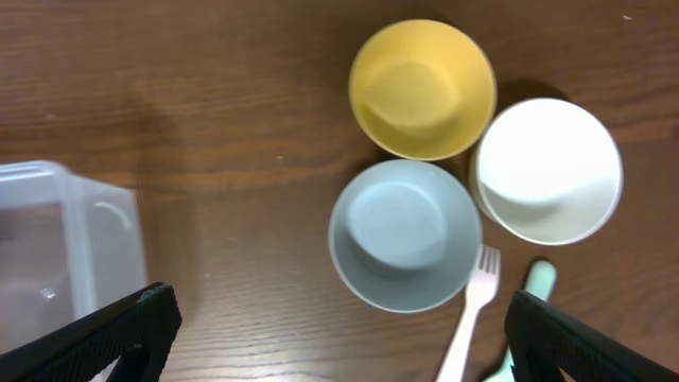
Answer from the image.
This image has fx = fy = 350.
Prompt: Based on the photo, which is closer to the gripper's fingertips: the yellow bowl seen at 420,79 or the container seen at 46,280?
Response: The yellow bowl

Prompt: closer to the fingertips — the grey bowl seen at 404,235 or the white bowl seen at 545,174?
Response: The grey bowl

